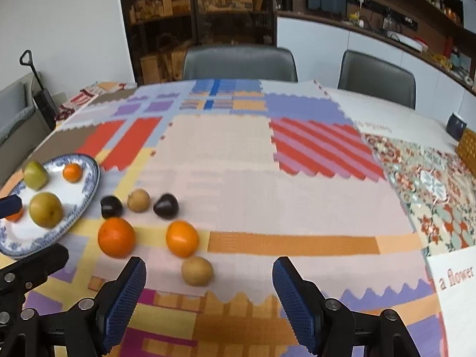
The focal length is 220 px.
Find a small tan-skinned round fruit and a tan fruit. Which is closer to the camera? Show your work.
Small tan-skinned round fruit: at (197, 269), depth: about 17.8 cm
Tan fruit: at (45, 209), depth: about 21.8 cm
Depths: 17.8 < 21.8
Closer: small tan-skinned round fruit
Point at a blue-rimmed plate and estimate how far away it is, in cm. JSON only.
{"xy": [23, 238], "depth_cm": 22.9}
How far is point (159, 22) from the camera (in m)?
0.998
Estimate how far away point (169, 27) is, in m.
1.020
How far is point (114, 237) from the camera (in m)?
0.195
